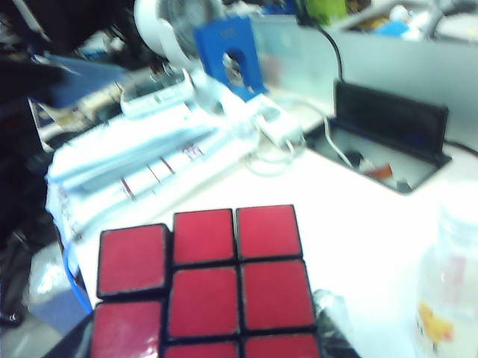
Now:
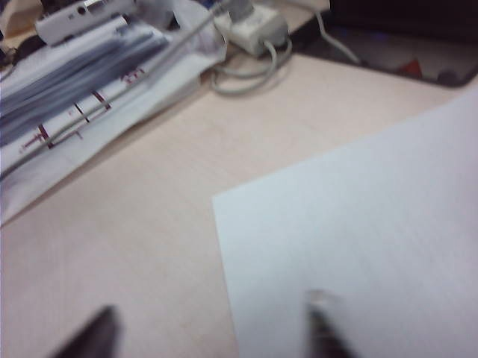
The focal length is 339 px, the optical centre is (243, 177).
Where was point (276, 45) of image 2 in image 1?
[294, 143]
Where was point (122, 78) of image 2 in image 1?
[182, 151]
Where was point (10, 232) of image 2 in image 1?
hidden
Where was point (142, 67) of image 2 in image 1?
[199, 146]
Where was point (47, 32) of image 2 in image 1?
[130, 111]
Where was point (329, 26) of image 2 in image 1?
[333, 127]
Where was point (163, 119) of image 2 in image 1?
[211, 186]
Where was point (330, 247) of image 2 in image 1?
[315, 288]
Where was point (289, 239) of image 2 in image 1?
hidden
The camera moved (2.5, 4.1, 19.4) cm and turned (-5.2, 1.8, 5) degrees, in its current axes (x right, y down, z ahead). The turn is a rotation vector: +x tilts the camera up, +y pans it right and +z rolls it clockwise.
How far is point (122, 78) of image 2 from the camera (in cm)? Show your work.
In image 1: (182, 151)
Lens distortion: small
Without the rotation = (182, 151) rotated by (5.2, -1.8, -5) degrees = (167, 126)
Shift in y = 126 − 78 = 48 px
Pixels from centre = 126 − 177 = -51 px
Depth = (focal length × move down − pixels from centre × move ahead) ÷ shift = (339 × 4.1 − (-51) × 19.4) ÷ 48 = (1389.9 − (-989.4)) ÷ 48 = 2379.3 ÷ 48 = 49.6 cm
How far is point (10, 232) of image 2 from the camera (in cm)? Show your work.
In image 1: hidden, so can't triangulate
Estimated depth ≈ 38.8 cm
